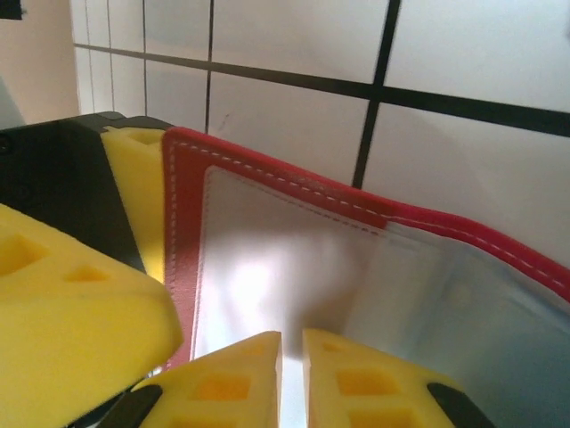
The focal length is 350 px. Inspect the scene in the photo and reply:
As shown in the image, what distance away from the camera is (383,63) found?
0.088 m

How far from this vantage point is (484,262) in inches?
2.91

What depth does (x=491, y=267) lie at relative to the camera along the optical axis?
73 millimetres

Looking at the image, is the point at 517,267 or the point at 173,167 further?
the point at 173,167

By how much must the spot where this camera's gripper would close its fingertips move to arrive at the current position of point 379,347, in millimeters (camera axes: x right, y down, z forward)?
(24, 1, 4)

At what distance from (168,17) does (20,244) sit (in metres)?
0.173

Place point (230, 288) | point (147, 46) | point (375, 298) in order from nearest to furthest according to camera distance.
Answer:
1. point (375, 298)
2. point (230, 288)
3. point (147, 46)

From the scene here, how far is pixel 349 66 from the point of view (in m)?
0.097

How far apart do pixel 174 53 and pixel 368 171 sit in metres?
0.150

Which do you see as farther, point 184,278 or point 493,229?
point 184,278

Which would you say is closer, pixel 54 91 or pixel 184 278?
pixel 184 278

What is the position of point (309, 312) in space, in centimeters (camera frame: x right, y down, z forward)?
(0.8, 2.9, 10.8)

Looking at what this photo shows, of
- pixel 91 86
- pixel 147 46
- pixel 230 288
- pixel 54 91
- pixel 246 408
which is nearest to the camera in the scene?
pixel 246 408

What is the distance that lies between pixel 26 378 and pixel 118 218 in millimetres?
75

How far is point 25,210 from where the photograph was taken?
11.3cm

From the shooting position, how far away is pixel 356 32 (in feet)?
0.306

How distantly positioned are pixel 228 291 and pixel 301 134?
58mm

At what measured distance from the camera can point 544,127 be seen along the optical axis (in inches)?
2.48

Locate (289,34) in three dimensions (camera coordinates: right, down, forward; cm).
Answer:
(0.1, -6.0, 11.5)

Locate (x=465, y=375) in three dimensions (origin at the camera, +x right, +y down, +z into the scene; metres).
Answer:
(0.042, 0.037, 0.081)

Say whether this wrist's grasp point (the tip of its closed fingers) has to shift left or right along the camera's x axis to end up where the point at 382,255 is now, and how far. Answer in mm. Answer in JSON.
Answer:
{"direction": "right", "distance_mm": 23}

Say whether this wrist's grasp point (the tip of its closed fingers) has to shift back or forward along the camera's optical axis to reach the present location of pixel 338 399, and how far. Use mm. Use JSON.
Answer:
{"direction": "back", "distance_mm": 34}

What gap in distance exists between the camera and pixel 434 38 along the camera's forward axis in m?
0.077

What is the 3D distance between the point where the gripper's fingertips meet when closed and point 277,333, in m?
0.009

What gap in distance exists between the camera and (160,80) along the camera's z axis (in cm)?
21.6

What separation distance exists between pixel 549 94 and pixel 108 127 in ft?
0.397

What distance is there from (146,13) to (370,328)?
22.9cm
